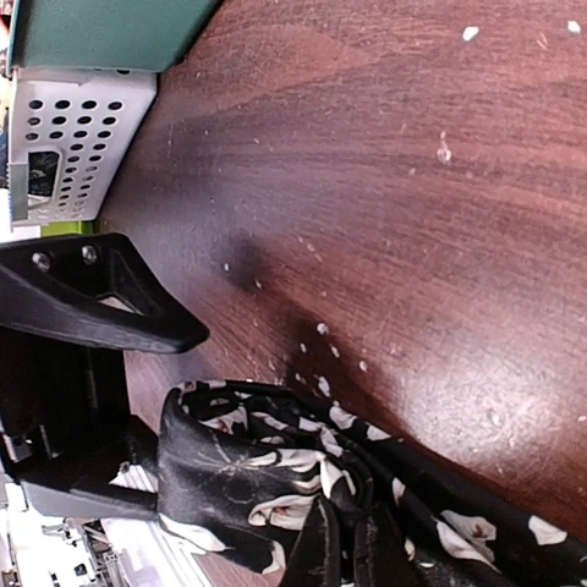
[request] Say the move that gets the fingers lined up with the green compartment tray @ [147, 36].
[a] right: 0.09 m, then down: 0.13 m
[b] left: 0.09 m, then down: 0.13 m
[c] left: 0.09 m, then up: 0.13 m
[d] right: 0.09 m, then up: 0.13 m
[reply] c
[request] How far forward is the white basket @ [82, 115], measured from the fingertips along where the gripper points?
[a] 0.28 m
[b] 0.15 m
[c] 0.04 m
[d] 0.08 m
[reply] b
[request] In this picture, the white basket is left of the gripper or right?
[a] left
[b] right
[reply] a
[request] What's the forward offset of the green compartment tray @ [147, 36] from the fingertips along the tool axis?
[a] 0.18 m
[b] 0.11 m
[c] 0.29 m
[reply] b
